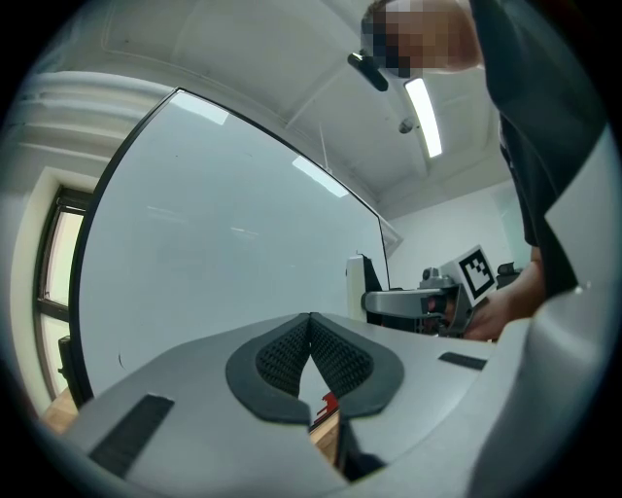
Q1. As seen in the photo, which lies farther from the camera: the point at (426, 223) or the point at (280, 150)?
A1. The point at (426, 223).

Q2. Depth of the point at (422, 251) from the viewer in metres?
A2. 2.7 m.

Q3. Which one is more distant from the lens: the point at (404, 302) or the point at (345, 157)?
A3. The point at (345, 157).

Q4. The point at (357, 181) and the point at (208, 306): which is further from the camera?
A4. The point at (357, 181).

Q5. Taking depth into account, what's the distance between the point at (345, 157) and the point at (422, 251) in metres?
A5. 2.5 m.

